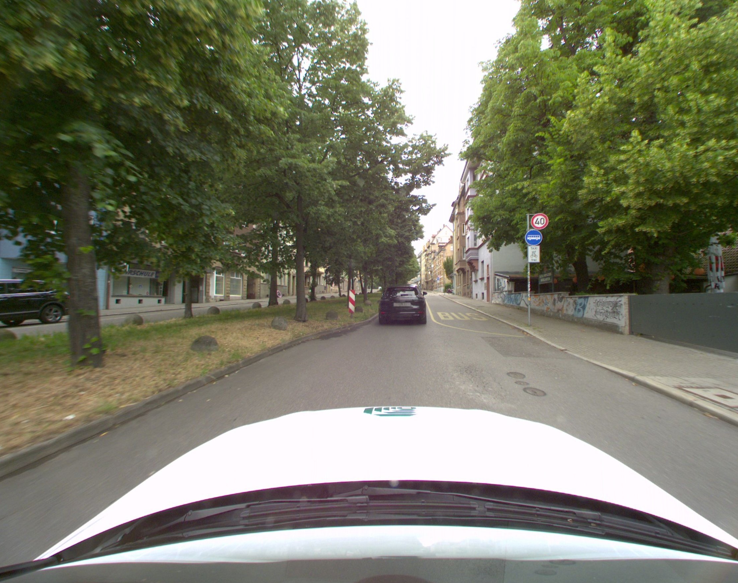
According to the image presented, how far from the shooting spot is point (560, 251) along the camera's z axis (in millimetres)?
15305

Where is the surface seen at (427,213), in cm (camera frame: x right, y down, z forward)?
(226, -293, 1209)

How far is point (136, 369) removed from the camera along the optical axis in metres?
5.14

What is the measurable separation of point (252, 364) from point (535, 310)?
15.2m

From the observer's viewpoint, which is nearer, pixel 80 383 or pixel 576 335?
pixel 80 383

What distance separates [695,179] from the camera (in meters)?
7.48

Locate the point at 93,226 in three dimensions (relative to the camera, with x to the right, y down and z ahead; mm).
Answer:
(-3977, -930, 4867)

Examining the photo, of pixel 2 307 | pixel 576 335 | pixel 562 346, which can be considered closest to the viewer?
pixel 562 346

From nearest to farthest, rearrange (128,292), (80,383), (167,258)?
(80,383) → (167,258) → (128,292)

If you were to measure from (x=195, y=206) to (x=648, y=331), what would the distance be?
37.8ft

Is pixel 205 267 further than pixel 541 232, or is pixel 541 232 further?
pixel 541 232

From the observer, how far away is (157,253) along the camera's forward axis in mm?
6060

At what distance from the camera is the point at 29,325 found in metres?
12.7

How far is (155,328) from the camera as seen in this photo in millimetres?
9276

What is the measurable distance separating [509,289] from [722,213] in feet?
46.8

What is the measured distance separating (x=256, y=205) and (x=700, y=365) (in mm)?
10928

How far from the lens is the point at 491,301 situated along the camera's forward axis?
88.7 ft

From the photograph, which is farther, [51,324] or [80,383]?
[51,324]

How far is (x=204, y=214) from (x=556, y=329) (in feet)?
35.4

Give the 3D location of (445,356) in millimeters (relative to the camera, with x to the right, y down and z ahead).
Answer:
(1694, 1413, 7033)

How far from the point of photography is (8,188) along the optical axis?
12.9 ft

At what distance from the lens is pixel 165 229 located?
6.88 meters

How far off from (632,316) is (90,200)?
12702 millimetres
